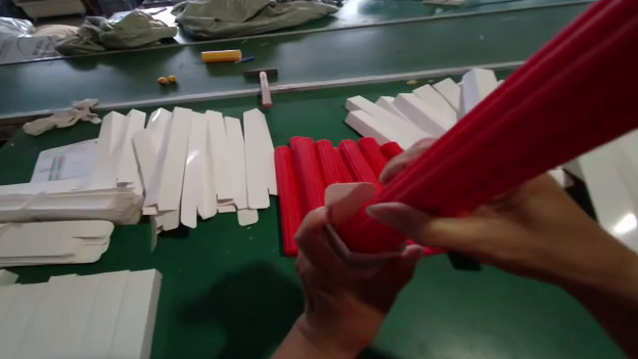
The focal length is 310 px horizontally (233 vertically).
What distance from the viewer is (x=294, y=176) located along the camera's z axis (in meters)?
0.697

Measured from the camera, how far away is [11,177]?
2.335 ft

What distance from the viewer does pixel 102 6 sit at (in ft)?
13.113

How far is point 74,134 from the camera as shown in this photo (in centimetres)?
83.3

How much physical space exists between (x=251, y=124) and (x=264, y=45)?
84.3 cm

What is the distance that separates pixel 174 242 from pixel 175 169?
0.182m

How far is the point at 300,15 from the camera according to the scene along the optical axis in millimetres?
1486

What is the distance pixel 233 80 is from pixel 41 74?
1007mm

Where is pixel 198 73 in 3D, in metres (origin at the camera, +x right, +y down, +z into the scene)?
(-0.510, -0.588, 1.182)

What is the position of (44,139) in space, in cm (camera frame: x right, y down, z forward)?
(-82.7, -13.9, 80.2)

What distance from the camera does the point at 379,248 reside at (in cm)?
30.6

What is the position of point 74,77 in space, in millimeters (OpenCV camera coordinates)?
(-1174, -617, 1215)

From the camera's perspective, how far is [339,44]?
4.755 ft

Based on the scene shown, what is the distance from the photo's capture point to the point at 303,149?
0.740 m

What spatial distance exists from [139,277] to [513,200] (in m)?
0.562

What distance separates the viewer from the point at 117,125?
791 mm

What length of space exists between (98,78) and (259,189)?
1.268m
